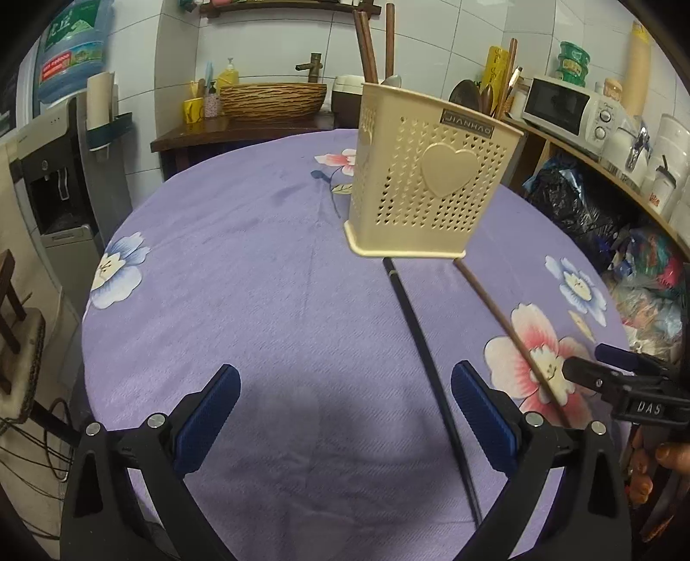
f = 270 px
Of the spot at pixel 261,467 and the spot at pixel 165,275, the camera is farther from the spot at pixel 165,275.
The distance between the camera and the spot at pixel 279,330 comes out to 177 mm.
The spot at pixel 278,299 has a depth from the camera of 197 mm.
When the spot at pixel 530,197 and the spot at pixel 296,266 are compared by distance to the camera, the closer is the spot at pixel 296,266.
The picture puts the spot at pixel 178,135 at a depth of 613 mm.
The straight-line distance between the spot at pixel 296,266 and the spot at pixel 530,197 is 864 mm.
